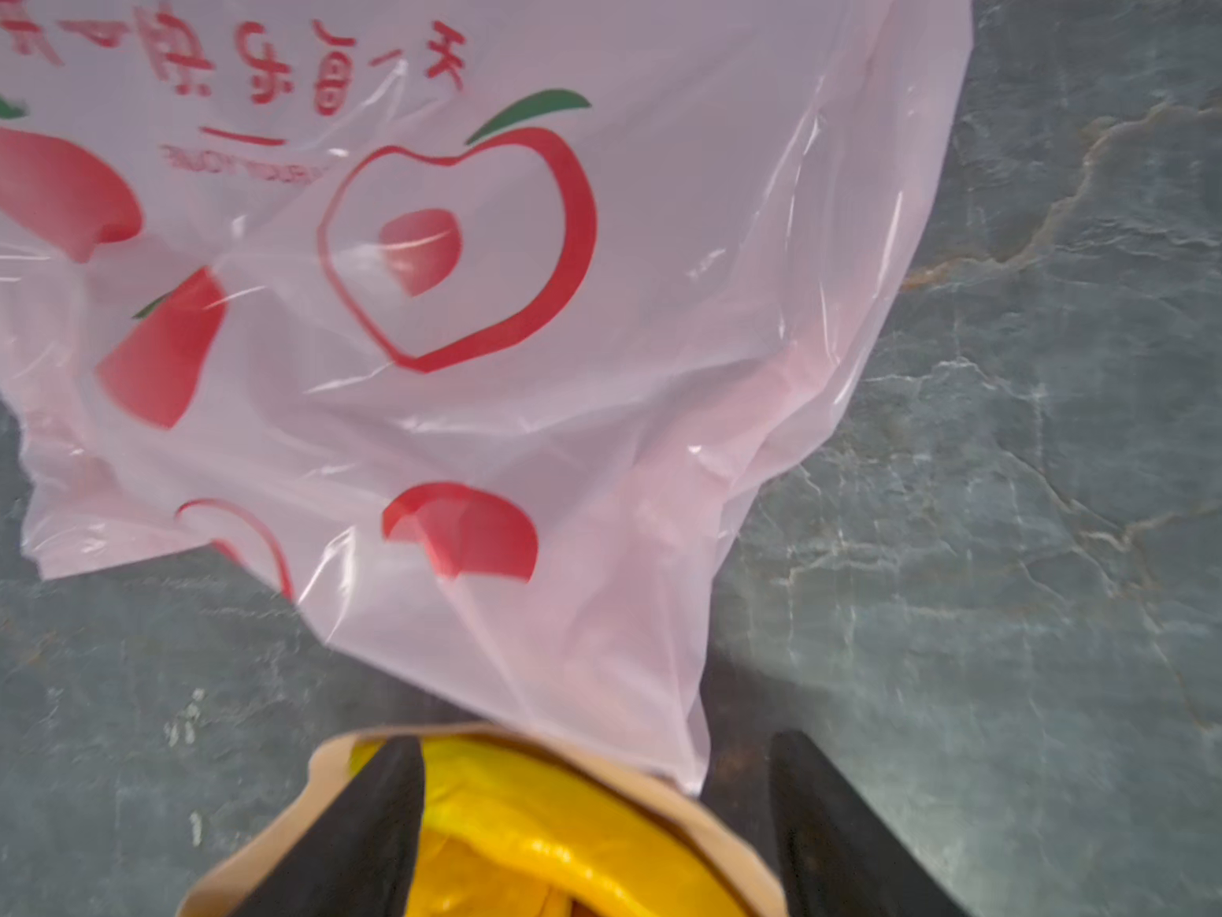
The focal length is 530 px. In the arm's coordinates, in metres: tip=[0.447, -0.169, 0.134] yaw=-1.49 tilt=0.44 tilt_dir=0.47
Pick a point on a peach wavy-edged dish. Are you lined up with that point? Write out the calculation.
Peach wavy-edged dish: at (701, 823)
Going straight down, the gripper lands at: (630, 582)
Offset right in the image ≈ 0.025 m
Offset up in the image ≈ -0.052 m
Image right, in the arm's axes = (cos(yaw), sin(yaw)) = (cos(-1.49), sin(-1.49)) = (0.081, -0.997)
Image up, in the arm's axes = (-sin(yaw), cos(yaw)) = (0.997, 0.081)
Move = offset right × image right + offset up × image up = 0.025 × (0.081, -0.997) + (-0.052) × (0.997, 0.081) = (-0.050, -0.029) m
Target = tip + move = (0.447, -0.169) + (-0.050, -0.029) = (0.397, -0.198) m
Distance to move = √((-0.050)² + (-0.029)²) = 0.058 m
Lined up (within 0.02 m)? 0.058 ≥ 0.02, so no
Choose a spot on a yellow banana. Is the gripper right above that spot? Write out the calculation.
Yellow banana: at (555, 826)
Going straight down, the gripper lands at: (630, 582)
Offset right in the image ≈ -0.017 m
Offset up in the image ≈ -0.055 m
Image right, in the arm's axes = (cos(yaw), sin(yaw)) = (cos(-1.49), sin(-1.49)) = (0.081, -0.997)
Image up, in the arm's axes = (-sin(yaw), cos(yaw)) = (0.997, 0.081)
Move = offset right × image right + offset up × image up = -0.017 × (0.081, -0.997) + (-0.055) × (0.997, 0.081) = (-0.056, 0.012) m
Target = tip + move = (0.447, -0.169) + (-0.056, 0.012) = (0.391, -0.157) m
Distance to move = √((-0.056)² + 0.012²) = 0.057 m
Lined up (within 0.02 m)? 0.057 ≥ 0.02, so no
